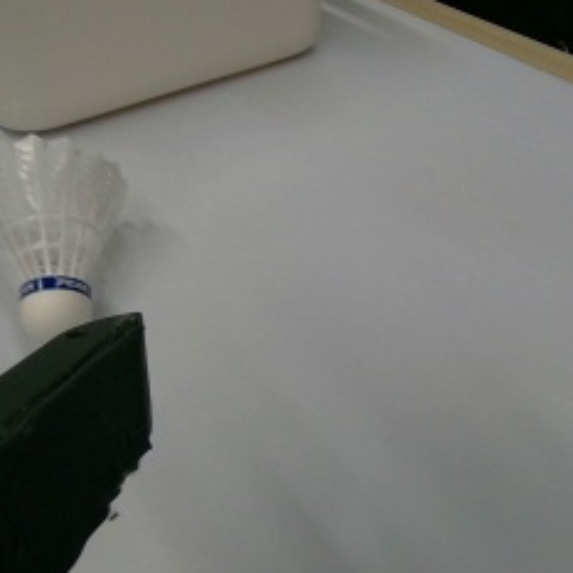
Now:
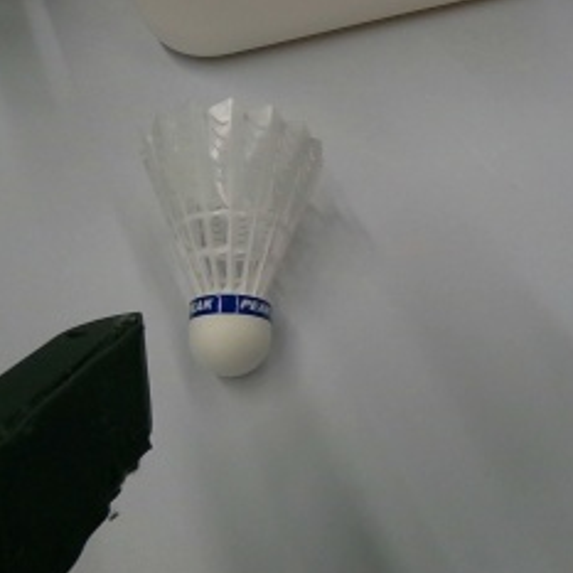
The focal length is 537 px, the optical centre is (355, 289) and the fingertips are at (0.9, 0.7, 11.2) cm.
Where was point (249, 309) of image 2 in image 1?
[66, 285]
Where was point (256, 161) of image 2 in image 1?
[60, 178]
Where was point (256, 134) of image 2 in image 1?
[57, 158]
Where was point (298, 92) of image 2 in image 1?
[118, 147]
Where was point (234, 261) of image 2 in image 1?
[50, 252]
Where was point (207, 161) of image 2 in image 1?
[18, 180]
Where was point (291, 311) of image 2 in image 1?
[114, 297]
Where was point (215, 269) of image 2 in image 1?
[34, 260]
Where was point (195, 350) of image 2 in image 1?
[24, 323]
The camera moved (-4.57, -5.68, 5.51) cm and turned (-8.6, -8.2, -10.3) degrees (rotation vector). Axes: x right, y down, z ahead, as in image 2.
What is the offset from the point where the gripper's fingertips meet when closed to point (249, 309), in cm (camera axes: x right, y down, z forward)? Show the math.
Same point in image 1: (66, 285)
Lens distortion: small
Without the rotation = (66, 285) rotated by (8.6, 8.2, 10.3) degrees = (166, 164)
Shift in y = 164 - 309 = -145 px
Pixels from centre = 164 - 289 = -125 px
Depth = (focal length * move down - pixels from centre * move ahead) / shift = (537 * (-5.68) - (-125) * 5.51) / (-145) = (-3050.16 - (-688.75)) / (-145) = -2361.41 / (-145) = 16.3 cm
Right of the camera = (x - centre x) * depth / focal length = (249 - 355) * 16.3 / 537 = -3.2 cm
Down from the camera = (y - centre y) * depth / focal length = (309 - 289) * 16.3 / 537 = 0.6 cm
From the fingertips = (right, down, depth) - fingertips = (-3.2, 0.6, 16.3) - (0.9, 0.7, 11.2) = (-4.1, -0.1, 5.1) cm
Would the fingertips close on that exact spot? no
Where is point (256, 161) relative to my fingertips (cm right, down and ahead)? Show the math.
Same point in image 1: (60, 178)
Lens distortion: small
Without the rotation = (60, 178) rotated by (8.6, 8.2, 10.3) degrees = (172, 56)
Shift in y = 56 - 161 = -105 px
Pixels from centre = 56 - 289 = -233 px
Depth = (focal length * move down - pixels from centre * move ahead) / shift = (537 * (-5.68) - (-233) * 5.51) / (-105) = (-3050.16 - (-1283.83)) / (-105) = -1766.33 / (-105) = 16.8 cm
Right of the camera = (x - centre x) * depth / focal length = (256 - 355) * 16.8 / 537 = -3.1 cm
Down from the camera = (y - centre y) * depth / focal length = (161 - 289) * 16.8 / 537 = -4.0 cm
From the fingertips = (right, down, depth) - fingertips = (-3.1, -4.0, 16.8) - (0.9, 0.7, 11.2) = (-4.0, -4.7, 5.6) cm
Would the fingertips close on that exact spot? no
